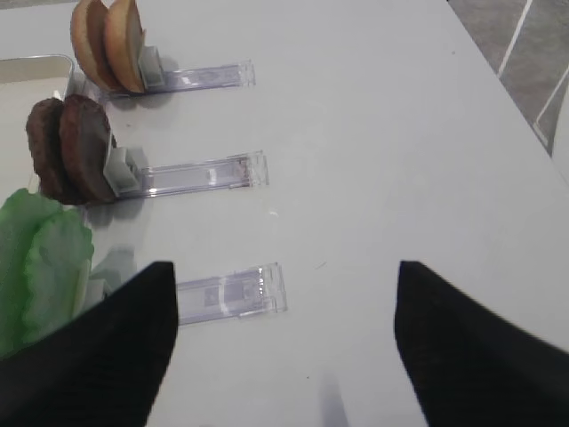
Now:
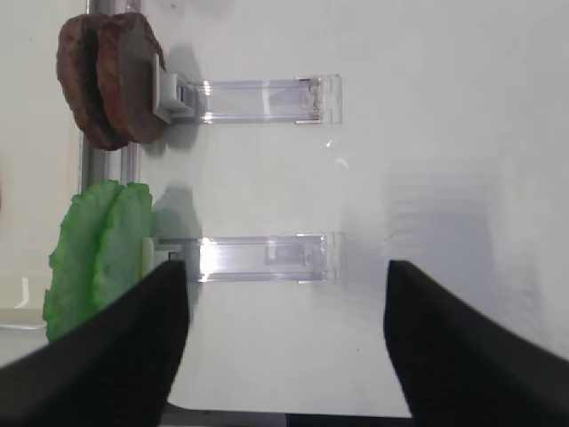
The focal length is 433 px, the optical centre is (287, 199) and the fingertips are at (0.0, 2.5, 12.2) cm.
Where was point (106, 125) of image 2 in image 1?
[60, 168]
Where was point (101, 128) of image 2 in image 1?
[56, 173]
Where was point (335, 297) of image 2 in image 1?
[277, 327]
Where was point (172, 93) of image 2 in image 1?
[121, 159]
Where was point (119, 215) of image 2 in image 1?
[61, 222]
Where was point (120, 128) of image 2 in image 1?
[73, 167]
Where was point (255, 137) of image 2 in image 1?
[194, 202]
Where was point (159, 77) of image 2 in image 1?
[111, 149]
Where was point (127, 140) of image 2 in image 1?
[77, 195]
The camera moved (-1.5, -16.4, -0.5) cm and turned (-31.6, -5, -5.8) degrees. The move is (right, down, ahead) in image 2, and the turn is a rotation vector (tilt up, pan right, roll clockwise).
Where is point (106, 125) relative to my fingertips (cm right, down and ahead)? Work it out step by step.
In image 1: (60, 168)
Lens distortion: small
Without the rotation = (60, 168) rotated by (31.6, 5, 5.8) degrees = (78, -132)
Parallax in y = -132 - 125 = -257 px
Pixels from centre = -132 - 199 = -331 px
Depth = (focal length * move down - pixels from centre * move ahead) / parallax = (433 * (-16.4) - (-331) * (-0.5)) / (-257) = (-7101.2 - 165.5) / (-257) = -7266.7 / (-257) = 28.3 cm
Right of the camera = (x - centre x) * depth / focal length = (106 - 287) * 28.3 / 433 = -11.8 cm
Down from the camera = (y - centre y) * depth / focal length = (125 - 199) * 28.3 / 433 = -4.8 cm
From the fingertips = (right, down, depth) - fingertips = (-11.8, -4.8, 28.3) - (0.0, 2.5, 12.2) = (-11.8, -7.3, 16.1) cm
Would closing now pinch that exact spot? no
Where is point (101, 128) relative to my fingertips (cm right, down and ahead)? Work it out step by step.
In image 1: (56, 173)
Lens distortion: small
Without the rotation = (56, 173) rotated by (31.6, 5, 5.8) degrees = (75, -125)
Parallax in y = -125 - 128 = -253 px
Pixels from centre = -125 - 199 = -324 px
Depth = (focal length * move down - pixels from centre * move ahead) / parallax = (433 * (-16.4) - (-324) * (-0.5)) / (-253) = (-7101.2 - 162) / (-253) = -7263.2 / (-253) = 28.7 cm
Right of the camera = (x - centre x) * depth / focal length = (101 - 287) * 28.7 / 433 = -12.3 cm
Down from the camera = (y - centre y) * depth / focal length = (128 - 199) * 28.7 / 433 = -4.7 cm
From the fingertips = (right, down, depth) - fingertips = (-12.3, -4.7, 28.7) - (0.0, 2.5, 12.2) = (-12.3, -7.2, 16.5) cm
Would closing now pinch that exact spot? no
